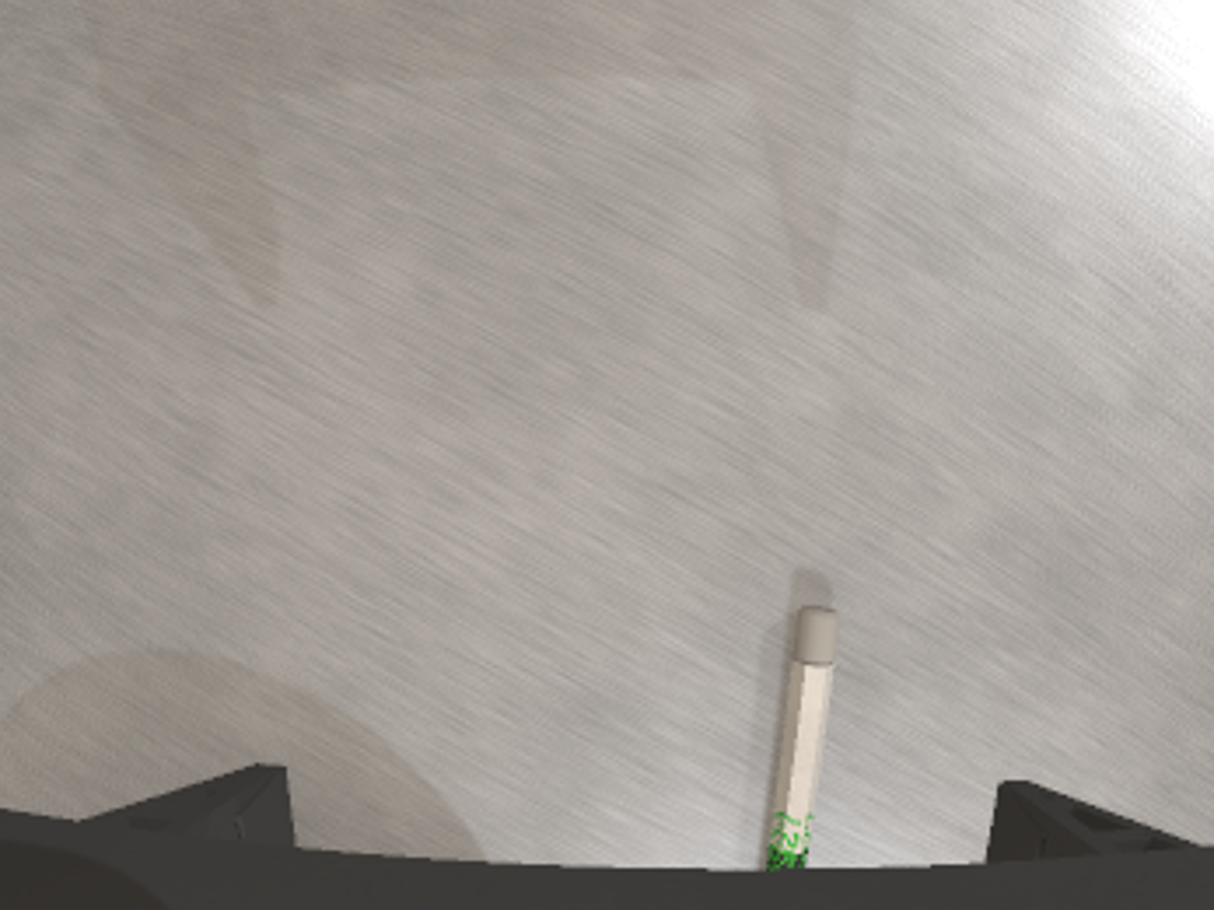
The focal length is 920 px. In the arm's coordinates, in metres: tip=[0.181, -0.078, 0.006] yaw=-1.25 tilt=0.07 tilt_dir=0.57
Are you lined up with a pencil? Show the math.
Pencil: at (802, 736)
Where the gripper would land: (650, 683)
Gap right in the image ≈ 0.033 m
Gap up in the image ≈ -0.009 m
Image right, in the arm's axes = (cos(yaw), sin(yaw)) = (cos(-1.25), sin(-1.25)) = (0.315, -0.949)
Image up, in the arm's axes = (-sin(yaw), cos(yaw)) = (0.949, 0.315)
Move = gap right × image right + gap up × image up = 0.033 × (0.315, -0.949) + (-0.009) × (0.949, 0.315) = (0.002, -0.034) m
Goal = tip + move = (0.181, -0.078) + (0.002, -0.034) = (0.183, -0.112) m
Distance to move = √(0.002² + (-0.034)²) = 0.034 m
Lined up (within 0.02 m)? 0.034 ≥ 0.02, so no
